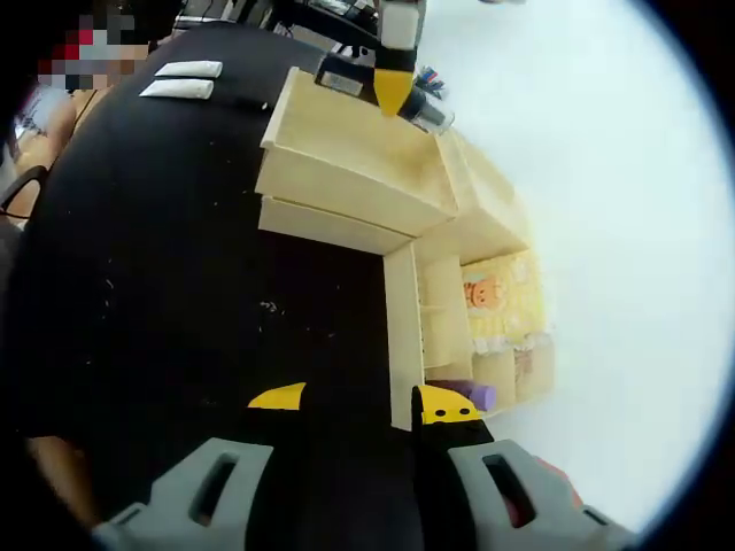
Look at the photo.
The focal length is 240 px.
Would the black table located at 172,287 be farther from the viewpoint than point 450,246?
No.
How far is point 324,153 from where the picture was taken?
From the lens, point 324,153 is about 22.8 centimetres away.
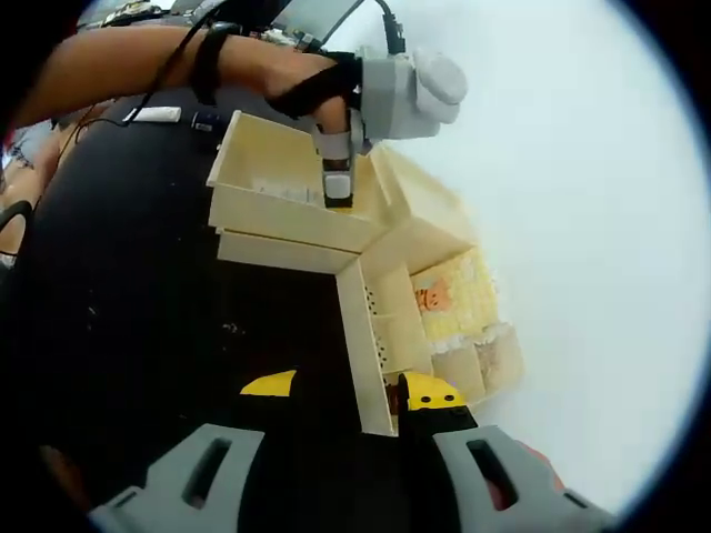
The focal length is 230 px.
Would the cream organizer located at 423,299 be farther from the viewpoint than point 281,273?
Yes.
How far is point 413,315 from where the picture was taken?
From the lens, point 413,315 is about 28.9 centimetres away.
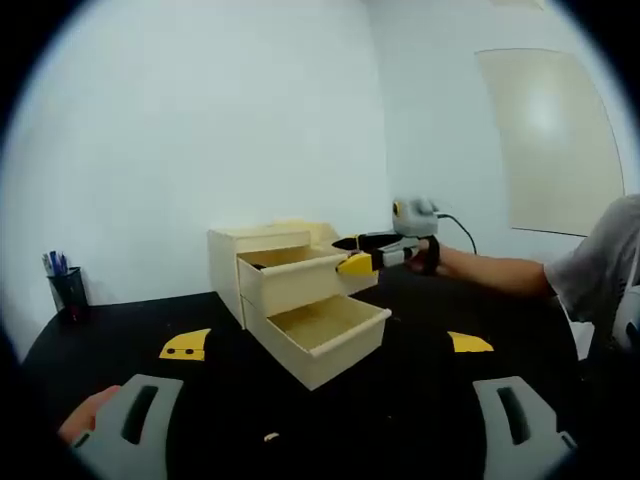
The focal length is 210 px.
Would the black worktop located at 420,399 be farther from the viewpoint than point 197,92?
No.
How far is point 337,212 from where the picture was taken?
From the lens, point 337,212 is about 69.3 centimetres away.
